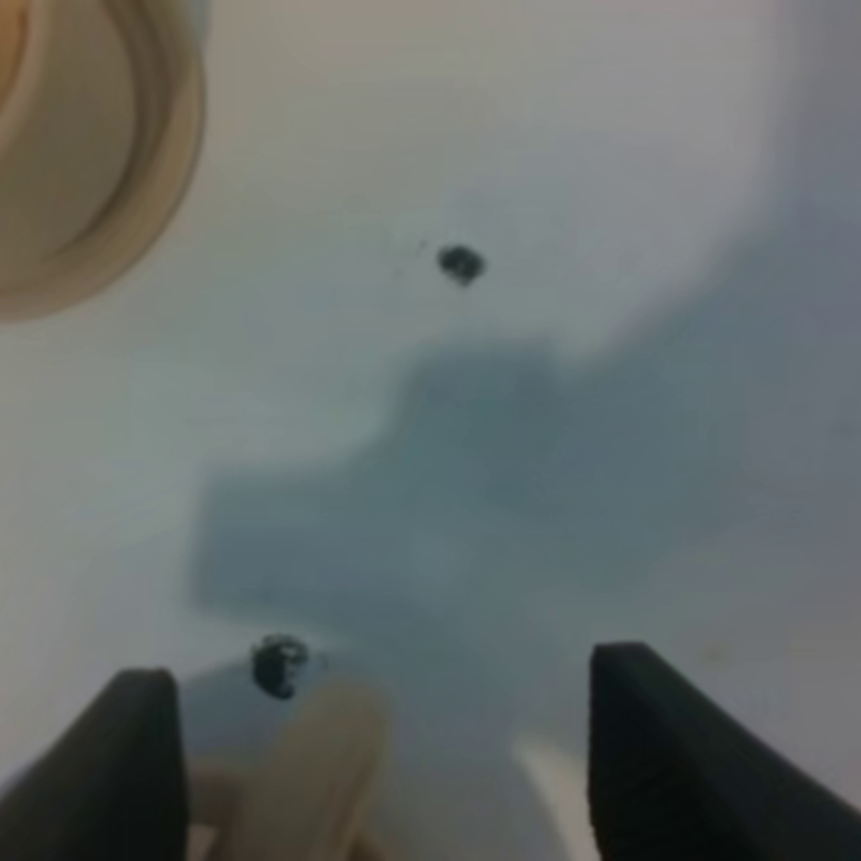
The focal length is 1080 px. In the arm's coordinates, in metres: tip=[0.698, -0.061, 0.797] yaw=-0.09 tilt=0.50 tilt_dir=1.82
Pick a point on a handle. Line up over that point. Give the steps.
Handle: at (320, 756)
Where the gripper would land: (415, 651)
Error right in the image ≈ -0.016 m
Error up in the image ≈ -0.016 m
Image right, in the arm's axes = (cos(yaw), sin(yaw)) = (cos(-0.09), sin(-0.09)) = (0.996, -0.090)
Image up, in the arm's axes = (-sin(yaw), cos(yaw)) = (0.090, 0.996)
Move = error right × image right + error up × image up = -0.016 × (0.996, -0.090) + (-0.016) × (0.090, 0.996) = (-0.017, -0.014) m
New position = tip + move = (0.698, -0.061) + (-0.017, -0.014) = (0.681, -0.075) m
Length of the move = √((-0.017)² + (-0.014)²) = 0.022 m
Lined up to begin with (within 0.02 m)? 0.022 ≥ 0.02, so no
